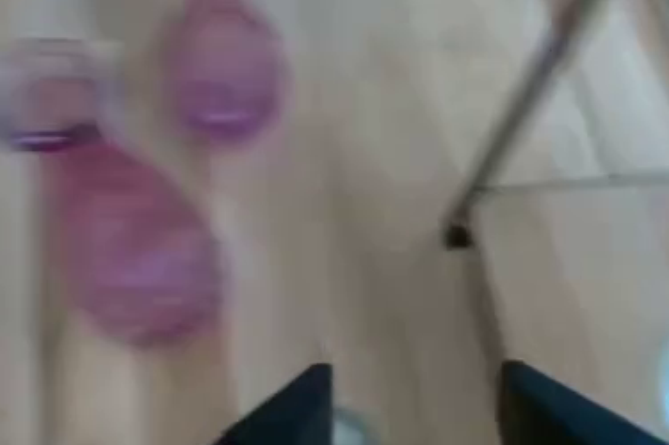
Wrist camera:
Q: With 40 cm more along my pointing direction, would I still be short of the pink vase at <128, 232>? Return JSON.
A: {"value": false}
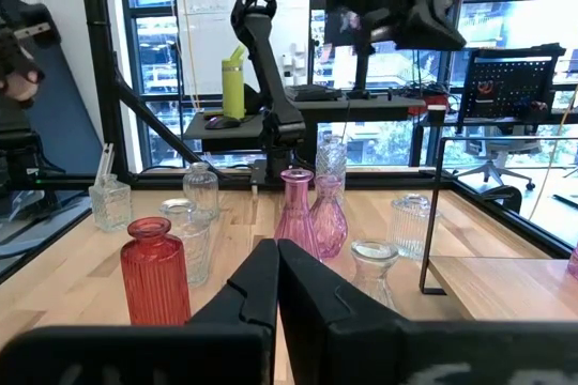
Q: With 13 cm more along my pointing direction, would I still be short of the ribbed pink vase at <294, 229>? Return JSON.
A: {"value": true}
